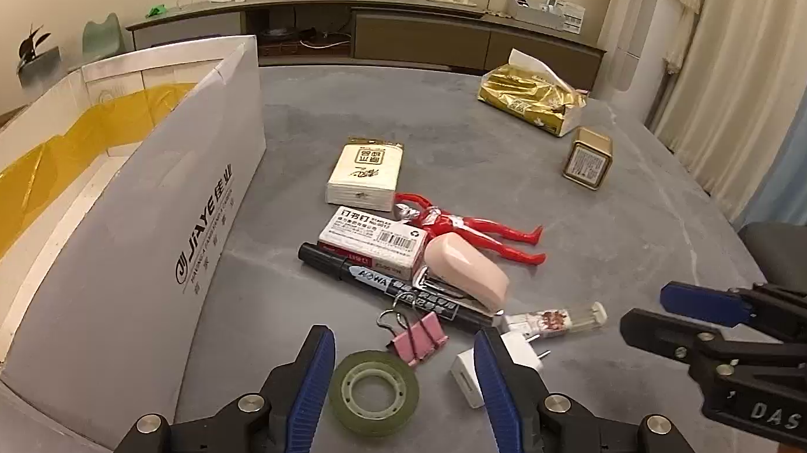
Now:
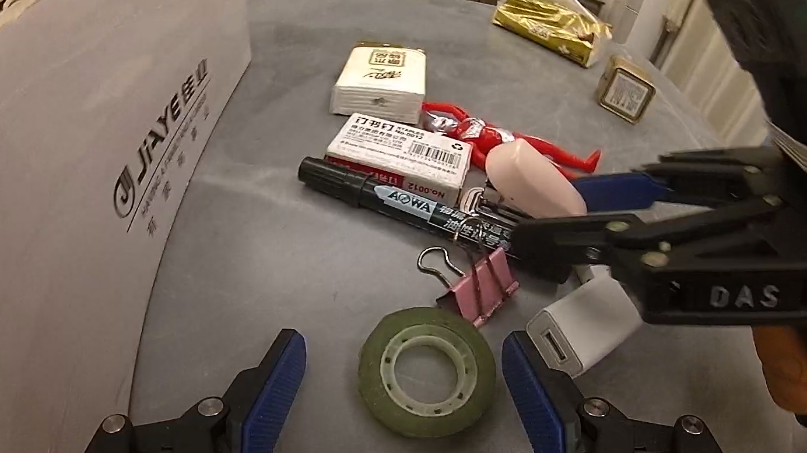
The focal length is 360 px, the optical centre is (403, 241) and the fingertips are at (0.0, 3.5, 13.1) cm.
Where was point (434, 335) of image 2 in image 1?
[380, 369]
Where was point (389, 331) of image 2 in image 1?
[350, 364]
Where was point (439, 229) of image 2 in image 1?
[393, 297]
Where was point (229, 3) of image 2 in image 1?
[246, 112]
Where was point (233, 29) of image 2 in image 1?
[250, 132]
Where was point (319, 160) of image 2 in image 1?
[313, 245]
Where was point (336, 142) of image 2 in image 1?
[325, 231]
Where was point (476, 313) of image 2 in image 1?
[411, 356]
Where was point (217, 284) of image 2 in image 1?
[241, 330]
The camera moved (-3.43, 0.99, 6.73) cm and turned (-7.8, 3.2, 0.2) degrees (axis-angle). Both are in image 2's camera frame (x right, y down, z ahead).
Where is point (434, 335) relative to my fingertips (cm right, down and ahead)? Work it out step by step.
Same point in image 1: (380, 369)
Lens distortion: small
Without the rotation = (380, 369) rotated by (7.8, -3.2, -0.2) degrees = (361, 317)
Parallax in x = 361 - 434 = -73 px
Pixels from centre = 361 - 403 = -42 px
Depth = (focal length * move right - pixels from centre * move ahead) / parallax = (360 * (-3.43) - (-42) * 6.73) / (-73) = (-1234.8 - (-282.66)) / (-73) = -952.14 / (-73) = 13.0 cm
Right of the camera = (x - centre x) * depth / focal length = (434 - 403) * 13.0 / 360 = 1.1 cm
Down from the camera = (y - centre y) * depth / focal length = (335 - 241) * 13.0 / 360 = 3.4 cm
From the fingertips = (right, down, depth) - fingertips = (1.1, 3.4, 13.0) - (0.0, 3.5, 13.1) = (1.1, -0.1, -0.1) cm
Is that point where the fingertips would close? yes
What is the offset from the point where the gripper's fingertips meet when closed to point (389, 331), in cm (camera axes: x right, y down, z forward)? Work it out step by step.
Same point in image 1: (350, 364)
Lens distortion: small
Without the rotation = (350, 364) rotated by (7.8, -3.2, -0.2) degrees = (332, 312)
Parallax in x = 332 - 389 = -57 px
Pixels from centre = 332 - 403 = -71 px
Depth = (focal length * move right - pixels from centre * move ahead) / parallax = (360 * (-3.43) - (-71) * 6.73) / (-57) = (-1234.8 - (-477.83)) / (-57) = -756.97 / (-57) = 13.3 cm
Right of the camera = (x - centre x) * depth / focal length = (389 - 403) * 13.3 / 360 = -0.5 cm
Down from the camera = (y - centre y) * depth / focal length = (331 - 241) * 13.3 / 360 = 3.3 cm
From the fingertips = (right, down, depth) - fingertips = (-0.5, 3.3, 13.3) - (0.0, 3.5, 13.1) = (-0.5, -0.2, 0.2) cm
Is that point where the fingertips would close? yes
